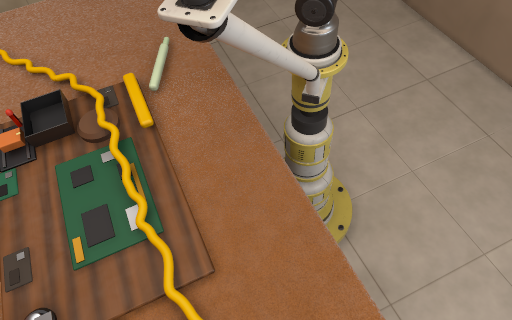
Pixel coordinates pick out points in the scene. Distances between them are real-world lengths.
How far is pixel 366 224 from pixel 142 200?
3.556 ft

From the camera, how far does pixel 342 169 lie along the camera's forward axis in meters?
1.805

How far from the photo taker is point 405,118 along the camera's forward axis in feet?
6.424

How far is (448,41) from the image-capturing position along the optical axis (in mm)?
2276

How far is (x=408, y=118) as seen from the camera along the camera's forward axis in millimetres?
1957

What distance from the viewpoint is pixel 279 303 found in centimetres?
74.7

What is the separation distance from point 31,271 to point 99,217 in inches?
6.68

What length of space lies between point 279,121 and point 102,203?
4.119 feet

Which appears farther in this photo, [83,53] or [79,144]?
[83,53]

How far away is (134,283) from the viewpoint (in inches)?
30.62

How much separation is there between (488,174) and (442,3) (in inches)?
43.54

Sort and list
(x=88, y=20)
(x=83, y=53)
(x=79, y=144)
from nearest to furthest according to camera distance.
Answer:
(x=79, y=144), (x=83, y=53), (x=88, y=20)

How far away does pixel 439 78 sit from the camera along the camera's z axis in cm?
210.5

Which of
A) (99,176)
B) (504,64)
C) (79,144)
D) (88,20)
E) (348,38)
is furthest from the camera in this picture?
(348,38)

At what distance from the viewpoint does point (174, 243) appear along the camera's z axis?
82.3 centimetres

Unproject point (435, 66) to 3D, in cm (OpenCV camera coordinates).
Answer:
(101.7, -53.0, 216.1)

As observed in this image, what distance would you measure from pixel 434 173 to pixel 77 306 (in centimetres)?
156.2

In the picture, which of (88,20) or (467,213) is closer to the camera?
(88,20)

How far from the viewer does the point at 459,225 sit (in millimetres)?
1605

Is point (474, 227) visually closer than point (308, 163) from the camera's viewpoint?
No

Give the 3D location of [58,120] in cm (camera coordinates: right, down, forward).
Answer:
(-54.6, -10.9, 105.4)

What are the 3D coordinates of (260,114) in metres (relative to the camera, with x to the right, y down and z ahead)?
(0.024, -0.244, 2.041)

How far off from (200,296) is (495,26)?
2.061 metres
